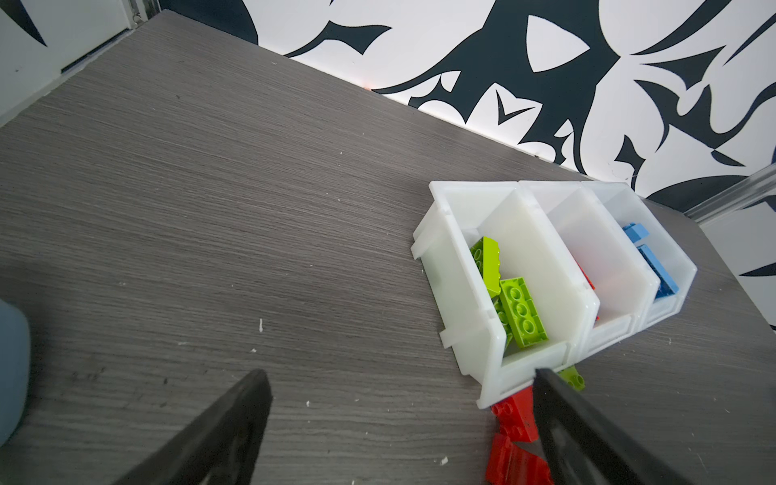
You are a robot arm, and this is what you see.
my fingertips and the lime green lego at x=518, y=307: how far apart? Tell me briefly.
=> That's about 23.5 cm.
In gripper coordinates, how is the red lego at x=513, y=411 offset from the fingertips? Tell me briefly.
=> Head 9.8 cm to the right, 14.1 cm down and 7.8 cm forward.
